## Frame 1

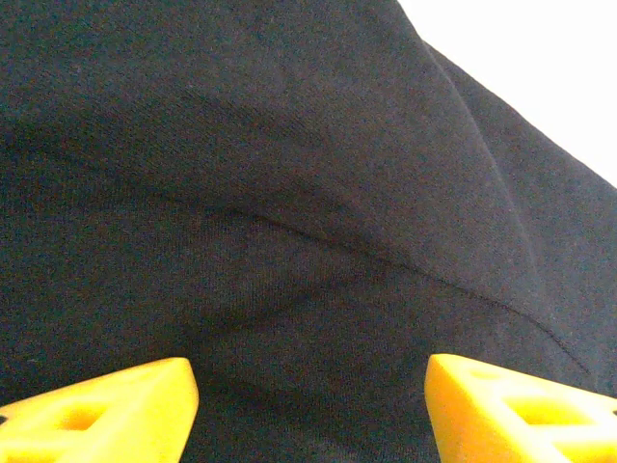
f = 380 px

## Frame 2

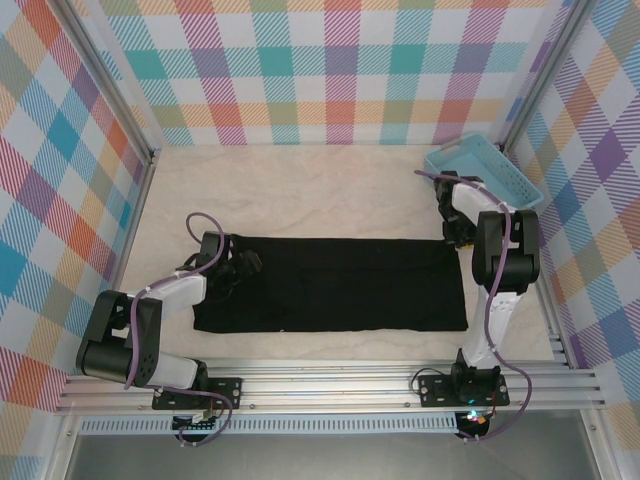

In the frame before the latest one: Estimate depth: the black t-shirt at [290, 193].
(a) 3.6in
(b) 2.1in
a
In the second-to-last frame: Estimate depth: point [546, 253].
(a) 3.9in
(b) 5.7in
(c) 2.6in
b
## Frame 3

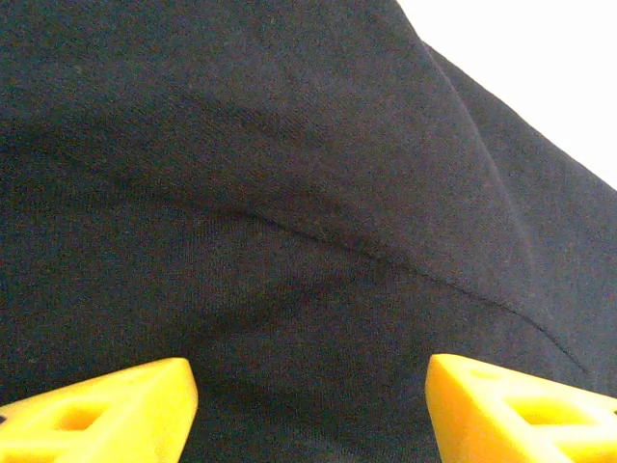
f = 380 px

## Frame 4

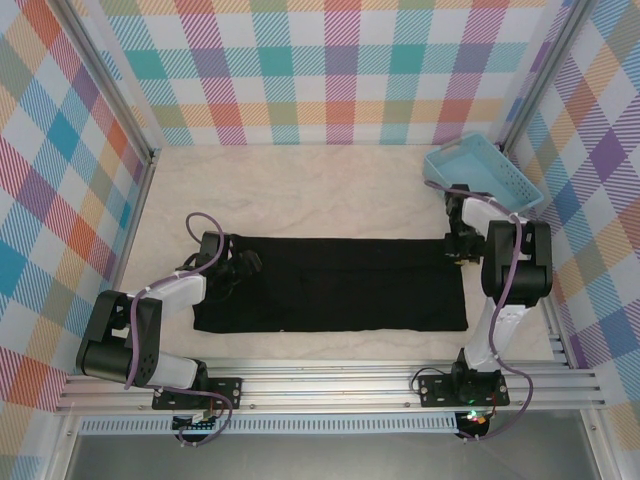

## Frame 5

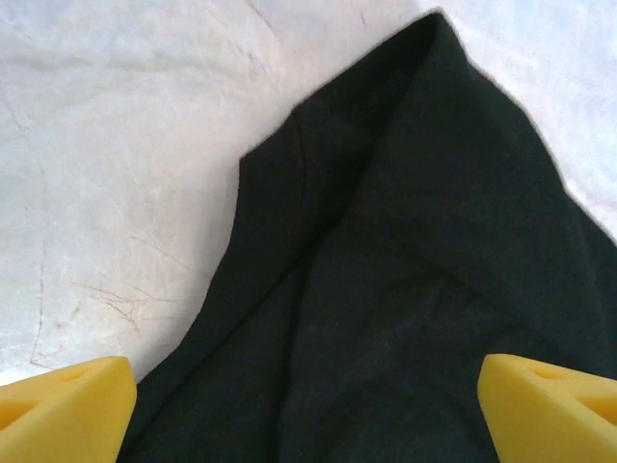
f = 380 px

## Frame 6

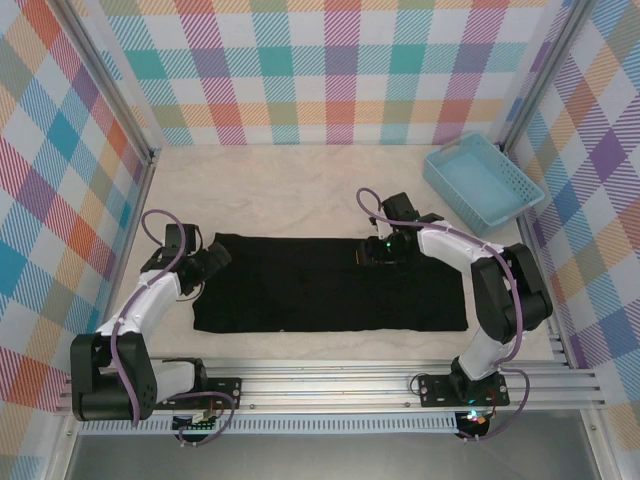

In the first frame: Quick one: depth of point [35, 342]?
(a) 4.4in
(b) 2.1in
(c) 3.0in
c
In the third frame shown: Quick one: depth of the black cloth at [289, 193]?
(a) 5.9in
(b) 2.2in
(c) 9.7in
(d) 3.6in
d
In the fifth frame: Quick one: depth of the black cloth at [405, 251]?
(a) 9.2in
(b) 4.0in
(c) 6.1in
c
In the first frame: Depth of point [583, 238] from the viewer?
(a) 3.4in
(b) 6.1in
b
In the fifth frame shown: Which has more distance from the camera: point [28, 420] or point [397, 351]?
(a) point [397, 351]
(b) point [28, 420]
a
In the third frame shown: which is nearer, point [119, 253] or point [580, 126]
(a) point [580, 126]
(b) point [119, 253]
b
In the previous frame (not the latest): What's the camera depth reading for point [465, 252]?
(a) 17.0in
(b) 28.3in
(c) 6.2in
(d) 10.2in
c
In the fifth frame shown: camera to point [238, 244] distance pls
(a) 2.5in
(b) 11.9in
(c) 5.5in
c
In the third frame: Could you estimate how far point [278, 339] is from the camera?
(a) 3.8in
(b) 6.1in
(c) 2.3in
a
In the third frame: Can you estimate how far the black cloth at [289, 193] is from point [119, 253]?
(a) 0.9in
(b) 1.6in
b
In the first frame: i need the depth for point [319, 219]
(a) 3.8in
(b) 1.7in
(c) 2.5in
a
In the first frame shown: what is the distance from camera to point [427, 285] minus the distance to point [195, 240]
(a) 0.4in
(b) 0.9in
b
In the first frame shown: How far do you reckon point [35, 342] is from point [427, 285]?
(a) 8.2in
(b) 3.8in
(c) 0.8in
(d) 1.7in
b
